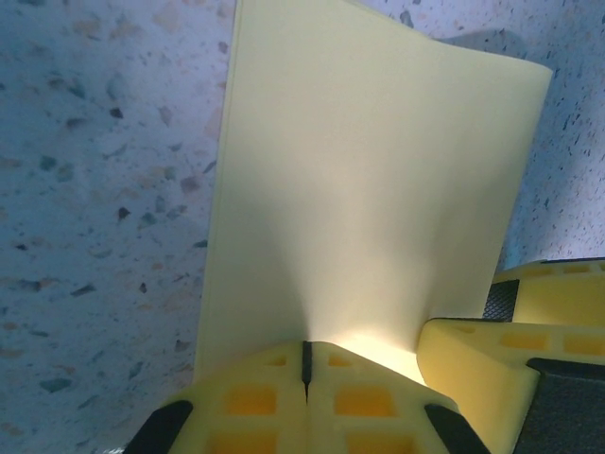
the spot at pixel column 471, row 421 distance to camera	0.085 m
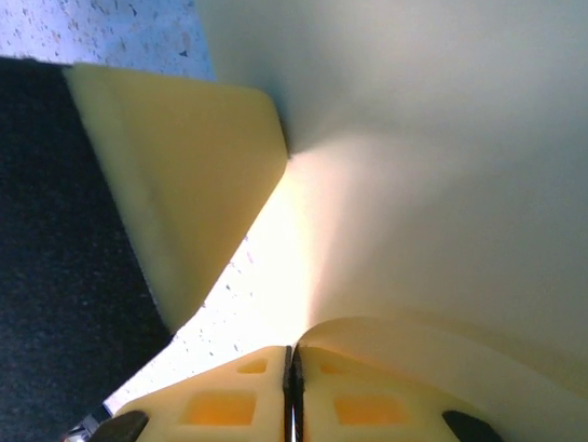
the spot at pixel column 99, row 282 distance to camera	0.049 m
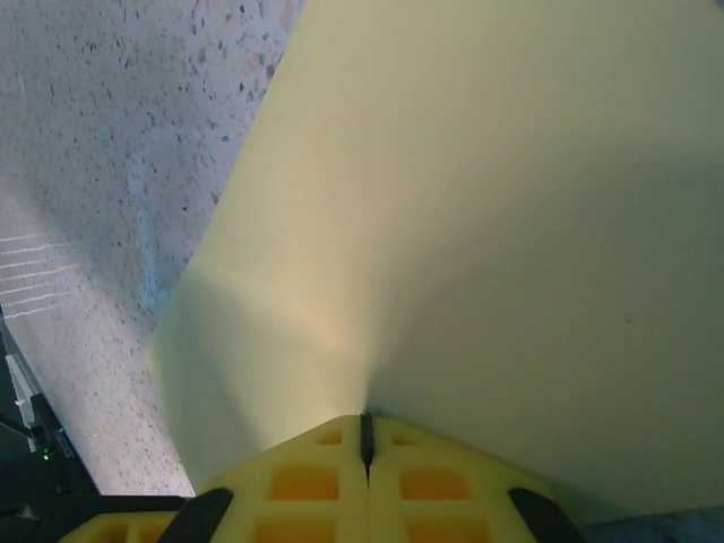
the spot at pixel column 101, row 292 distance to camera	0.218 m
